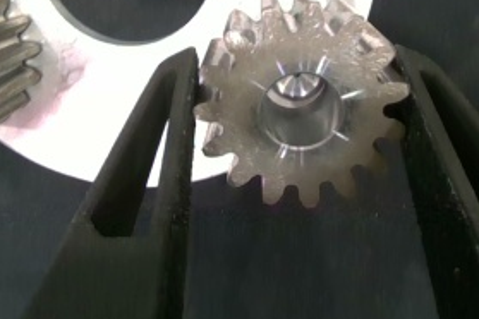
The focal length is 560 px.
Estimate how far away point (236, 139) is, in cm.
11.1
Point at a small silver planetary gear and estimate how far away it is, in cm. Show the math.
Location: (280, 59)
Edge pixels: (202, 86), (383, 109)
Size in pixels = sqrt((383 - 202)^2 + (109 - 86)^2) = 182 px
True size: about 3.5 cm
Depth = focal length * true size / size in pixels = 560 * 3.5 / 182 = 10.8 cm
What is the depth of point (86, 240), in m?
0.075
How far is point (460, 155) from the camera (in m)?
0.095
